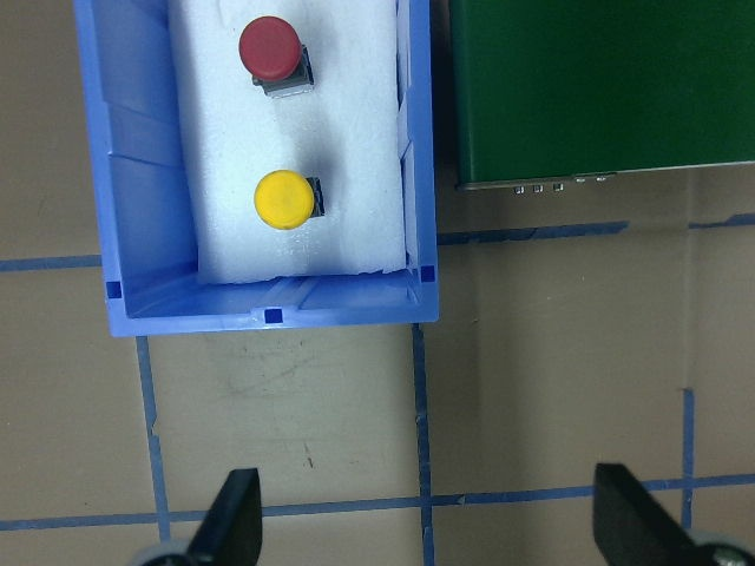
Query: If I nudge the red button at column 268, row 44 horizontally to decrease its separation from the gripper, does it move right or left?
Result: right
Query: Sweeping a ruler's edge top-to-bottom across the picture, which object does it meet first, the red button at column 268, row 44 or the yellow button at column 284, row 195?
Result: the red button
